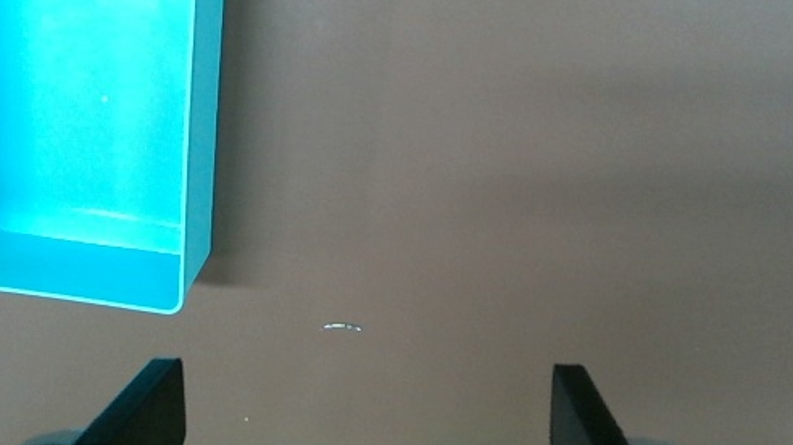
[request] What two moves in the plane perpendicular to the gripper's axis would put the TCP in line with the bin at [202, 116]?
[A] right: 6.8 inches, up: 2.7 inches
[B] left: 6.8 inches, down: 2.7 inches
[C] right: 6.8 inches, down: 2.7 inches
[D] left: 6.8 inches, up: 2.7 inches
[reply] D
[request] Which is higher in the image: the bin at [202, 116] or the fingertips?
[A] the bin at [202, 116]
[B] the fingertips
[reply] A
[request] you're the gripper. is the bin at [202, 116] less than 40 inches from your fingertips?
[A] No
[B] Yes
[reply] B
